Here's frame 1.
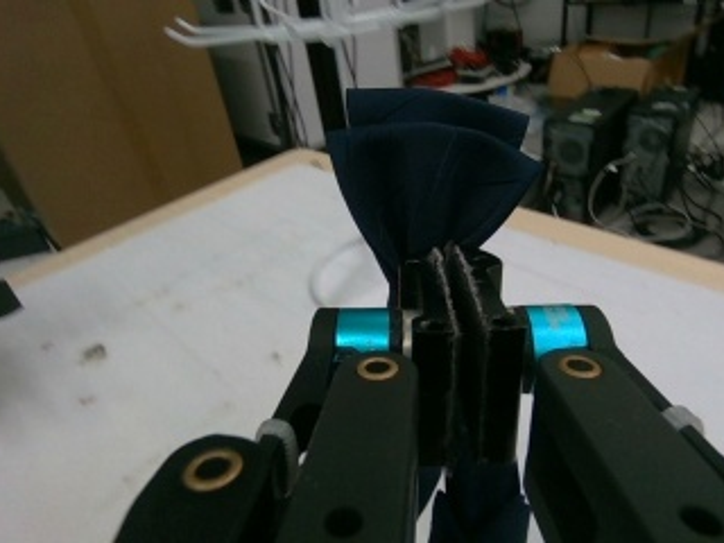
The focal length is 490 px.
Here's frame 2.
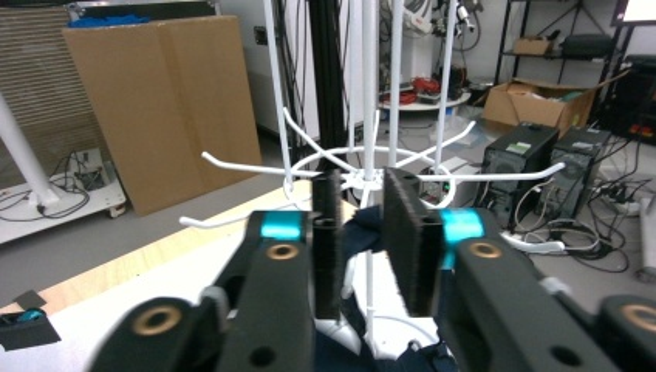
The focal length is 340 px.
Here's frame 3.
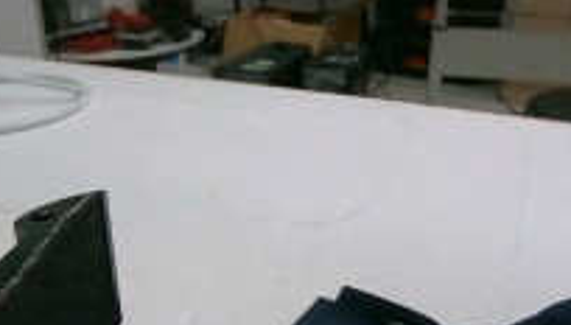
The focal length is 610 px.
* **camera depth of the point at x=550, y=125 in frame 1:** 1.52 m
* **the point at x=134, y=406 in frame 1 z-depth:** 0.36 m
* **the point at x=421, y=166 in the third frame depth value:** 0.34 m
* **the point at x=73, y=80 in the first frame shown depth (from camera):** 1.67 m
